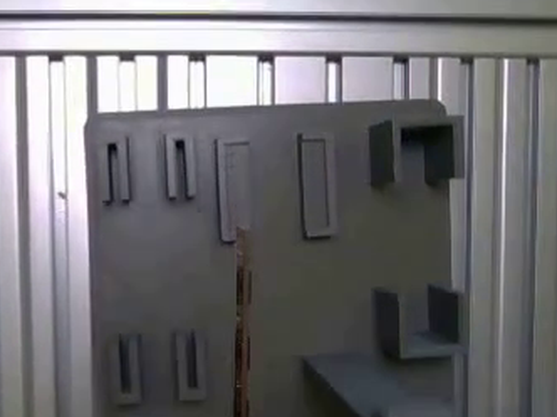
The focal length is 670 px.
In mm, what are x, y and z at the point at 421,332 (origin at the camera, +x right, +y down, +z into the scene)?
(80, 71, 388)

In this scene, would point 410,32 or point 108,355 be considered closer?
point 108,355

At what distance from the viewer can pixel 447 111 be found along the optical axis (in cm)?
40.5

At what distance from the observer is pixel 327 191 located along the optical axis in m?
0.373

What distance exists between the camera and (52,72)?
362 millimetres

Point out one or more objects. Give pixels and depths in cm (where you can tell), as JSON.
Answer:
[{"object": "ram", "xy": [242, 324]}, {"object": "holder plate", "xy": [151, 273], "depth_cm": 36.3}]

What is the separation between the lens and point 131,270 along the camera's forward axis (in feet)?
1.182

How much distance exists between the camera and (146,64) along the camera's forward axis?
1.215ft

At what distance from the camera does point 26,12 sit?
0.356 meters

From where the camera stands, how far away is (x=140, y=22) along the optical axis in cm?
37.2

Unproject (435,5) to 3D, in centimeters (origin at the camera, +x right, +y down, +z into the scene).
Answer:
(8.8, -11.6, 40.2)

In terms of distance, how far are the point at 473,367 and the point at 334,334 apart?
90mm

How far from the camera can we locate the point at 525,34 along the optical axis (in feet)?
1.361

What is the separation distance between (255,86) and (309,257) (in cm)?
10.2

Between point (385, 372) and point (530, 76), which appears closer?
point (385, 372)

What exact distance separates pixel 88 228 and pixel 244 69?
0.126m

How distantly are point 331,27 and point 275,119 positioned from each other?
0.065 m

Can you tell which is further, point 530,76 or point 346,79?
point 530,76
